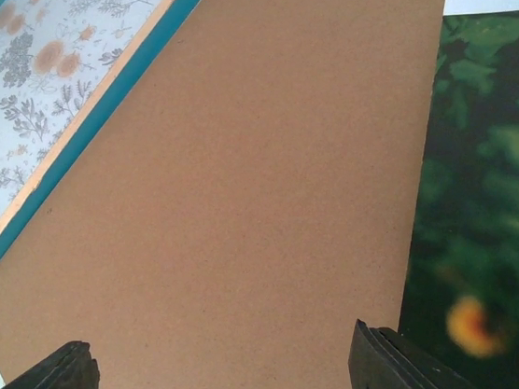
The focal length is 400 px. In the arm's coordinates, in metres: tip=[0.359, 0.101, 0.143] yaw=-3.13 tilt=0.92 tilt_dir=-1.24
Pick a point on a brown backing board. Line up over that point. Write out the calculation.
Brown backing board: at (208, 250)
Where the gripper would land: (324, 379)
Offset right in the image ≈ -0.065 m
Offset up in the image ≈ 0.079 m
Image right, in the arm's axes = (cos(yaw), sin(yaw)) = (cos(-3.13), sin(-3.13)) = (-1.000, -0.012)
Image up, in the arm's axes = (-sin(yaw), cos(yaw)) = (0.012, -1.000)
Move = offset right × image right + offset up × image up = -0.065 × (-1.000, -0.012) + 0.079 × (0.012, -1.000) = (0.066, -0.078) m
Target = tip + move = (0.359, 0.101) + (0.066, -0.078) = (0.425, 0.023) m
Length of the move = √(0.066² + (-0.078)²) = 0.102 m
Lined up before the move (within 0.02 m)? 0.102 ≥ 0.02, so no
